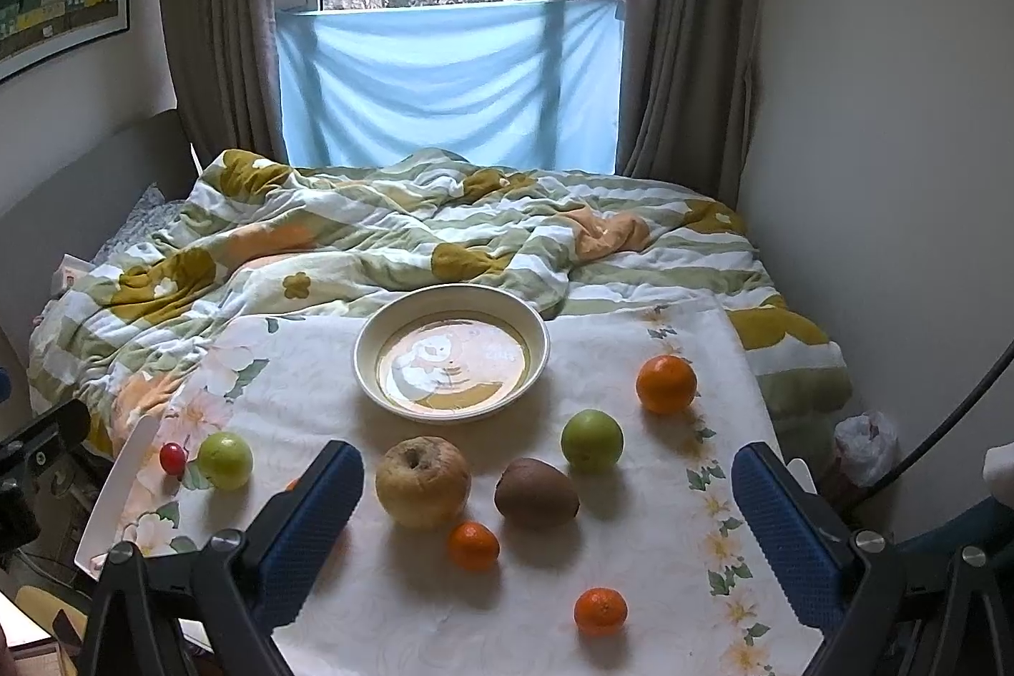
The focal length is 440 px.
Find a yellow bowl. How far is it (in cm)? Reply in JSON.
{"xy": [455, 352], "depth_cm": 46.0}
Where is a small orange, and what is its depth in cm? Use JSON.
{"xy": [665, 384], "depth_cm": 39.0}
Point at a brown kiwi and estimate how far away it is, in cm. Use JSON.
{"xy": [538, 497], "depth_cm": 30.4}
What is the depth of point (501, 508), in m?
0.309
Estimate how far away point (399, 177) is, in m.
1.264
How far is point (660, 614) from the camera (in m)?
0.260
